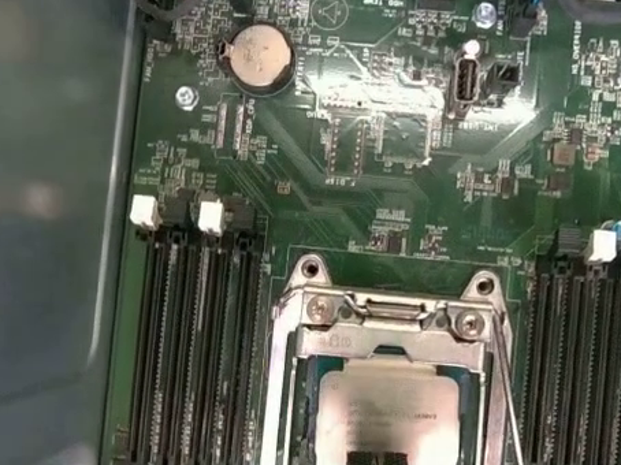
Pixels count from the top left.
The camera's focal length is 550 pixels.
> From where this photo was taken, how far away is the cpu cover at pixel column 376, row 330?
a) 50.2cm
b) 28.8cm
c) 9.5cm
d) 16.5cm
d) 16.5cm
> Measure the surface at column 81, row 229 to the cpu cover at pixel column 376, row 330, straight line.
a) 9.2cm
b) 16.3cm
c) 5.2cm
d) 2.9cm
a) 9.2cm
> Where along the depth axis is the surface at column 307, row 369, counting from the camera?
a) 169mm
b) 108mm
a) 169mm
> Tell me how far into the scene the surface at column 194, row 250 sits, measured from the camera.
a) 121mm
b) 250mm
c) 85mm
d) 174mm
d) 174mm
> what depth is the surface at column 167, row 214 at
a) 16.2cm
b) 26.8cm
a) 16.2cm
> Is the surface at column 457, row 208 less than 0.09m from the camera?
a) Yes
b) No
b) No
